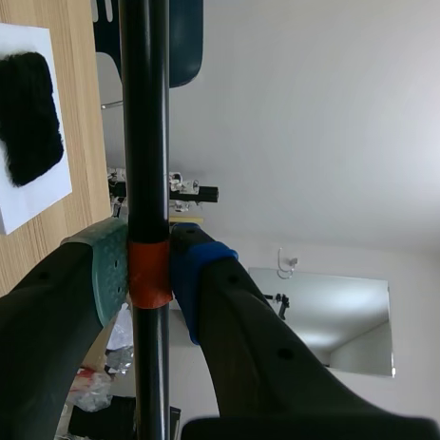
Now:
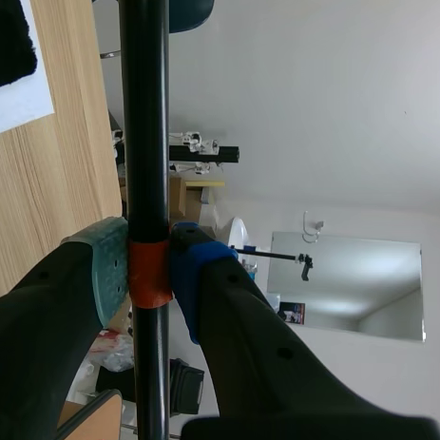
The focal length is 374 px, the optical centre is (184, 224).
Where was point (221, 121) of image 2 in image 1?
[201, 162]
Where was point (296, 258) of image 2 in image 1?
[274, 297]
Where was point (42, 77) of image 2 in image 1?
[65, 163]
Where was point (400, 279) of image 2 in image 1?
[370, 314]
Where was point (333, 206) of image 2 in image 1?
[305, 243]
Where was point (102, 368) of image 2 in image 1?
[76, 408]
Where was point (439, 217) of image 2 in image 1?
[404, 254]
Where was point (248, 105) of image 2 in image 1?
[227, 149]
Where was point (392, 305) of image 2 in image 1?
[362, 340]
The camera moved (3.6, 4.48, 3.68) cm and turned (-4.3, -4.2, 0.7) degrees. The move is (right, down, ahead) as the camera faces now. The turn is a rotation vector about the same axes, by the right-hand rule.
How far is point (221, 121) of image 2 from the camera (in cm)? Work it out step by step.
Same point in image 1: (201, 162)
Lens distortion: small
Corrected for the turn = (201, 162) rotated by (4.3, 4.2, -0.7) degrees = (228, 132)
Parallax in y = 132 - 121 = 11 px
Pixels from centre = 132 - 224 = -92 px
Depth = (focal length · move down - pixels from centre · move ahead) / parallax = (374 · 4.48 - (-92) · 3.68) / 11 = (1675.52 - (-338.56)) / 11 = 2014.08 / 11 = 183.1 cm
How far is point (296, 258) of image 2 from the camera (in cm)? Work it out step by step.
Same point in image 1: (274, 297)
Lens distortion: small
Corrected for the turn = (274, 297) rotated by (4.3, 4.2, -0.7) degrees = (303, 268)
Parallax in y = 268 - 258 = 10 px
Pixels from centre = 268 - 224 = 44 px
Depth = (focal length · move down - pixels from centre · move ahead) / parallax = (374 · 4.48 - 44 · 3.68) / 10 = (1675.52 - 161.92) / 10 = 1513.6 / 10 = 151.4 cm
